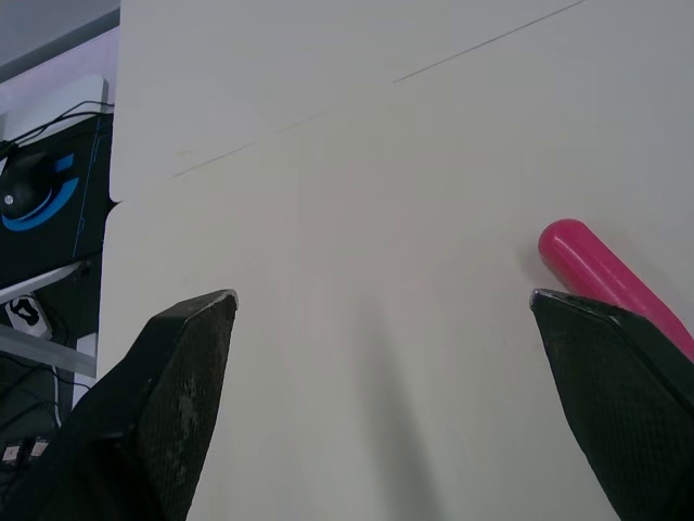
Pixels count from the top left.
Prompt: Distance of the pink screwdriver handle at <602, 276> from the lens, in millimetres?
Response: Its depth is about 169 millimeters.

Prompt: Please report the distance between the lens and pixel <460, 498>. Report lengths in millimetres.
Response: It's roughly 160 millimeters from the lens.

Prompt: Need depth of pixel <361, 99> from the camera. Report lengths in millimetres.
Response: Maybe 299 millimeters.

